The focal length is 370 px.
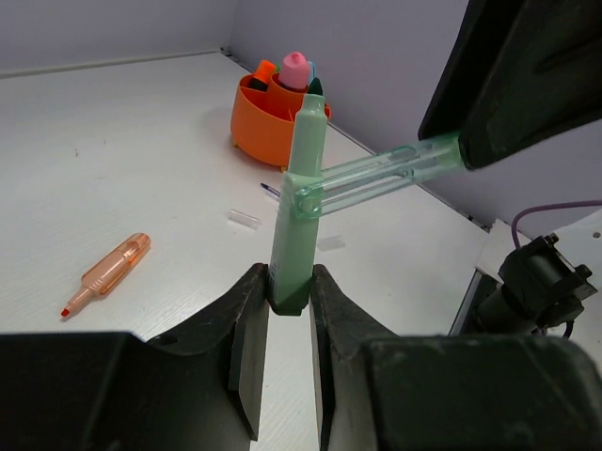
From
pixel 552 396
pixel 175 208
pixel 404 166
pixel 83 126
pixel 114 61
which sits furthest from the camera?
pixel 114 61

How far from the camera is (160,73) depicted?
2.237ft

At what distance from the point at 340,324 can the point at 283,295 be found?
46 millimetres

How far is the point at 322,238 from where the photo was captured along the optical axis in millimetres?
514

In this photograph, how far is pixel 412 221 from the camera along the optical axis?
621 millimetres

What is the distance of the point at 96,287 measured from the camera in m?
0.342

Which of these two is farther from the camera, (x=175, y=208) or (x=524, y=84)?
(x=175, y=208)

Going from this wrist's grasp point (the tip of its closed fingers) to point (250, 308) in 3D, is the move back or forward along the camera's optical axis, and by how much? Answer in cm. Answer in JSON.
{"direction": "back", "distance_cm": 5.0}

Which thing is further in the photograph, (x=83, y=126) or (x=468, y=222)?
(x=468, y=222)

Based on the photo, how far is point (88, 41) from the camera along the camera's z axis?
2.071ft

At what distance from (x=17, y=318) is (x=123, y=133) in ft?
1.002

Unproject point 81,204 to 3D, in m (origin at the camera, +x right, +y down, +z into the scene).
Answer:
(-0.253, -0.030, 0.415)

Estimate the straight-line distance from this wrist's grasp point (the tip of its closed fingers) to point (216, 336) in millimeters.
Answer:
75

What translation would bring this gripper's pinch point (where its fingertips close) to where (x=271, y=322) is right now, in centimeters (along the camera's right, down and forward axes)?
(-2.9, 8.2, 24.3)

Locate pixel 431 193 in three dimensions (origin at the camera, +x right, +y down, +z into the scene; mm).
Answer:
(253, -75, 729)

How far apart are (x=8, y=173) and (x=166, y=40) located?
478mm

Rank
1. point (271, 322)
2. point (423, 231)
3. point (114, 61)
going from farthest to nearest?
point (114, 61), point (423, 231), point (271, 322)

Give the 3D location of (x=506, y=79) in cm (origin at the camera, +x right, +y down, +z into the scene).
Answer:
(6.4, -4.8, 11.5)

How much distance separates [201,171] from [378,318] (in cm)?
31.5

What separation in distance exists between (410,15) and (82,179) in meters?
0.603

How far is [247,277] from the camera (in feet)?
0.410

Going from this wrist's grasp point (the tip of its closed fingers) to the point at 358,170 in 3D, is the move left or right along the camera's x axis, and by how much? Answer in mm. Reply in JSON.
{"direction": "right", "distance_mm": 25}

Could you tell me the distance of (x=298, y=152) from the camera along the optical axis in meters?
0.127

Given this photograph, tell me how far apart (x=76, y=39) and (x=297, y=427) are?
0.688 m

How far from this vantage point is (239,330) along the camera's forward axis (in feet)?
0.272

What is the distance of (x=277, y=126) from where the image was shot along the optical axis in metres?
0.522
